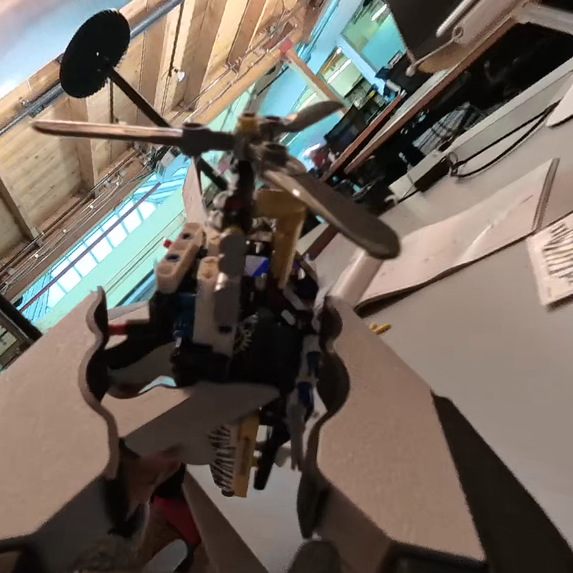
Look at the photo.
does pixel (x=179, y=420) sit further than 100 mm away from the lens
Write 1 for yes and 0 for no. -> 1
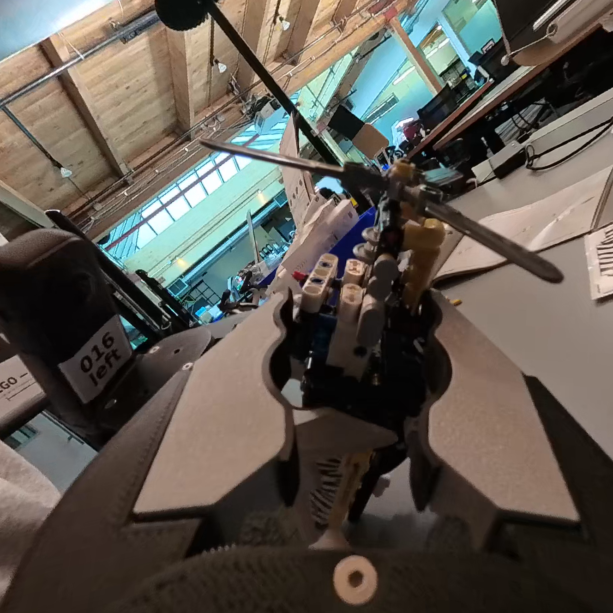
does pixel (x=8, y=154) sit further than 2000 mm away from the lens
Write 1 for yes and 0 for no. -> 1
